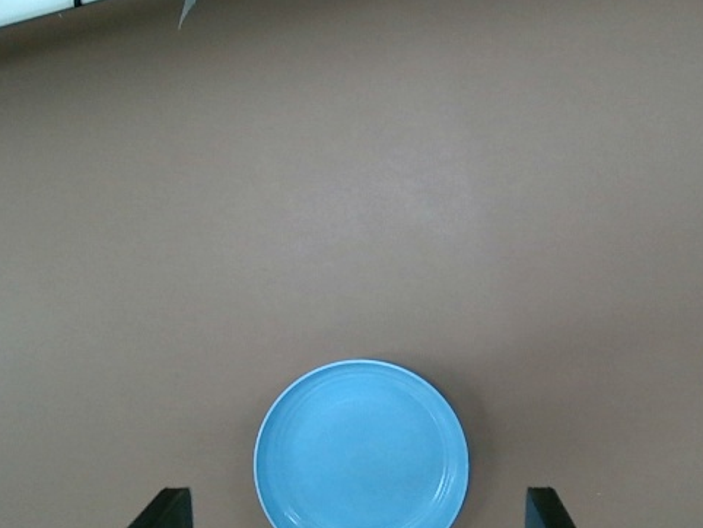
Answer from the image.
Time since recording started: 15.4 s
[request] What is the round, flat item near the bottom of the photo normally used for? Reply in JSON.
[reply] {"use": "holding or serving food"}
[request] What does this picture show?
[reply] It shows a blue plate on a plain brownish-grey surface, seen from above between two dark gripper fingers.
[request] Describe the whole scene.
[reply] A round blue plate sits on a plain brownish-grey surface, near the bottom of the view. Two dark gripper fingers poke in at the bottom edge, one on either side of it. The rest of the surface is mostly empty, with a bright patch and a small pale pointed shape at the top left edge.
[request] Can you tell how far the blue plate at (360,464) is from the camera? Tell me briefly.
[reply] The blue plate at (360,464) sits about 531 mm away.
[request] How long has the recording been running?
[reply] 15.4 seconds
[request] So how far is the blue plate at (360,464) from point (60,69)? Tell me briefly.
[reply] It's about 477 mm.
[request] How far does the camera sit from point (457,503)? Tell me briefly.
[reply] 504 mm or so.
